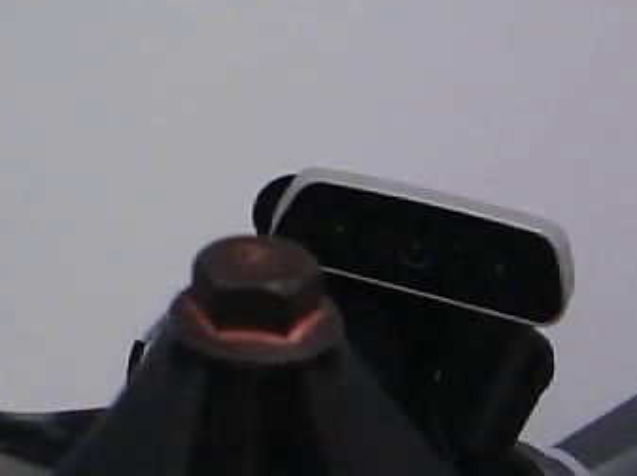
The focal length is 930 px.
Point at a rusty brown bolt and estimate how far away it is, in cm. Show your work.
Pixel: (254, 282)
Edges: (193, 278), (324, 290)
Size in the image = √((324 − 193)² + (290 − 278)²) = 132 px
Real size ≈ 1.6 cm
Distance from the camera = focal length × real size / size in the image = 930 × 1.6 / 132 = 11.3 cm
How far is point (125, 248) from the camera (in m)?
0.684
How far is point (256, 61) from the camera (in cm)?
64.9
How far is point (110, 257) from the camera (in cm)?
68.7
